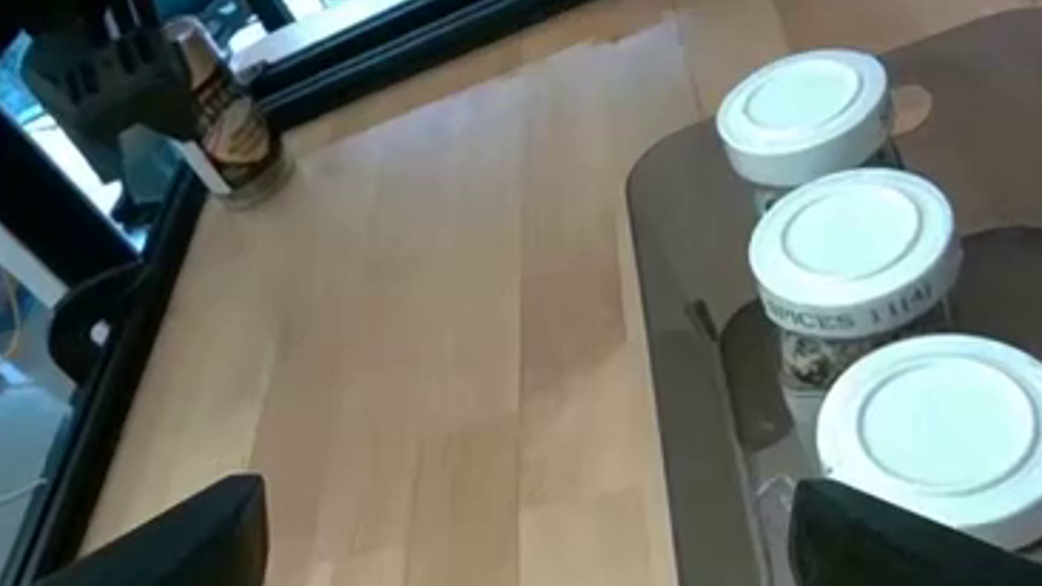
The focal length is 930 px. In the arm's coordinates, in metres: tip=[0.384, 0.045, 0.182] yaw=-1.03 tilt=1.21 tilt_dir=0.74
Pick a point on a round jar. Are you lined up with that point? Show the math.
Round jar: at (855, 248)
Spot straight below the gripper: below the image
Gap right in the image ≈ 0.062 m
Gap up in the image ≈ 0.104 m
Image right, in the arm's axes = (cos(yaw), sin(yaw)) = (cos(-1.03), sin(-1.03)) = (0.515, -0.857)
Image up, in the arm's axes = (-sin(yaw), cos(yaw)) = (0.857, 0.515)
Move = gap right × image right + gap up × image up = 0.062 × (0.515, -0.857) + 0.104 × (0.857, 0.515) = (0.121, 0.000) m
Target = tip + move = (0.384, 0.045) + (0.121, 0.000) = (0.505, 0.045) m
Length of the move = √(0.121² + 0.000²) = 0.121 m
Lined up (within 0.02 m)? 0.121 ≥ 0.02, so no
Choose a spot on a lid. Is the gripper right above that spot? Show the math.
Lid: at (952, 419)
Spot straight below the gripper: below the image
Gap right in the image ≈ 0.062 m
Gap up in the image ≈ 0.053 m
Image right, in the arm's axes = (cos(yaw), sin(yaw)) = (cos(-1.03), sin(-1.03)) = (0.515, -0.857)
Image up, in the arm's axes = (-sin(yaw), cos(yaw)) = (0.857, 0.515)
Move = gap right × image right + gap up × image up = 0.062 × (0.515, -0.857) + 0.053 × (0.857, 0.515) = (0.077, -0.026) m
Target = tip + move = (0.384, 0.045) + (0.077, -0.026) = (0.461, 0.019) m
Length of the move = √(0.077² + (-0.026)²) = 0.081 m
Lined up (within 0.02 m)? 0.081 ≥ 0.02, so no
